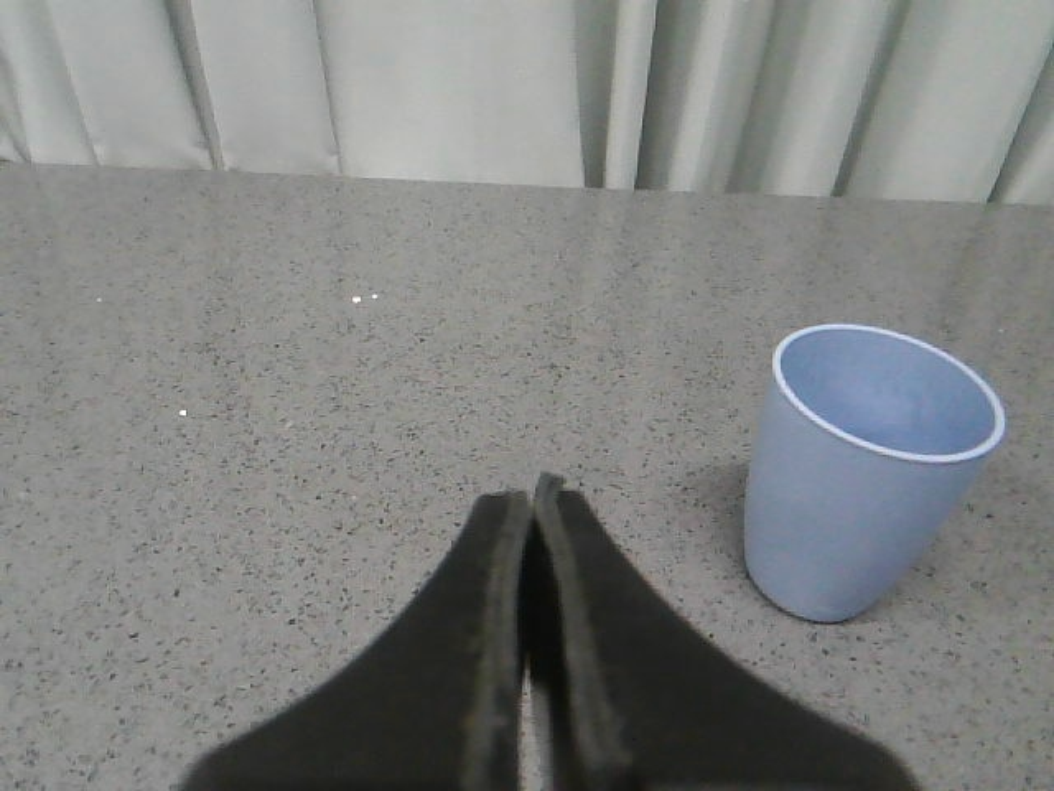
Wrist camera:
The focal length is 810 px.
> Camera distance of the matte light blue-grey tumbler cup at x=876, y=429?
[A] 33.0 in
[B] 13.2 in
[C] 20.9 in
B
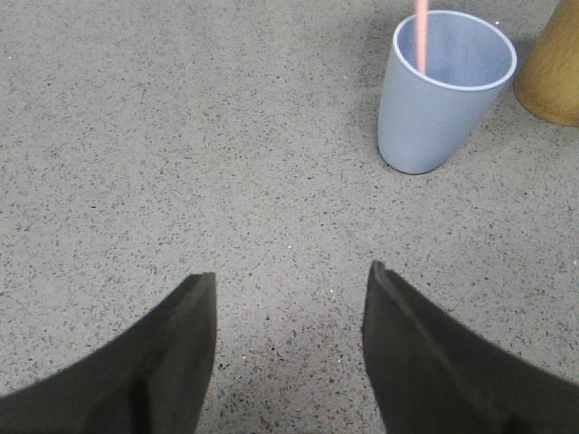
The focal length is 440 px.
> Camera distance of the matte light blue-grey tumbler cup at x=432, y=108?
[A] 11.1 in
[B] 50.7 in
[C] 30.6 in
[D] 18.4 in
A
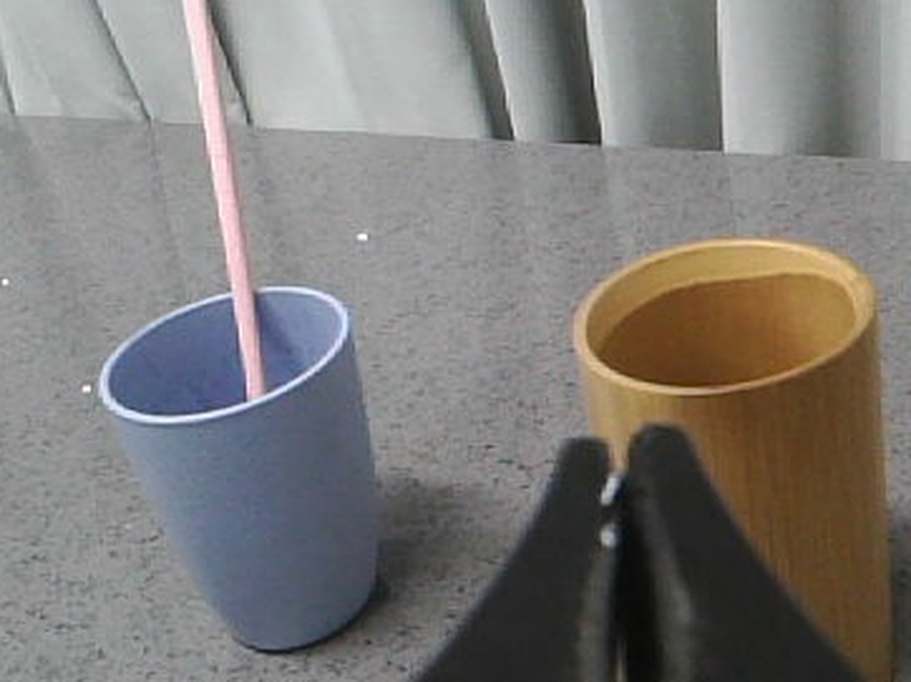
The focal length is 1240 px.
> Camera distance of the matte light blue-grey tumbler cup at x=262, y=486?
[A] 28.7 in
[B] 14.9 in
B
